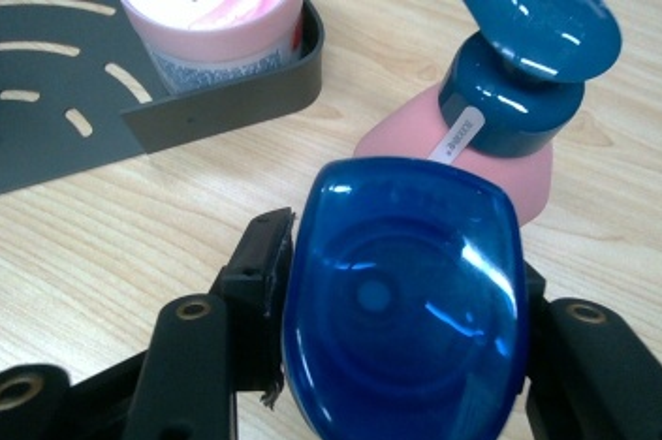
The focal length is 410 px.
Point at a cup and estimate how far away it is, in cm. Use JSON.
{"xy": [217, 42], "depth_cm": 19.4}
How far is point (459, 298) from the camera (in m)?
0.08
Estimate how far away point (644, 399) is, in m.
0.05
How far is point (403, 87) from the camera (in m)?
0.27
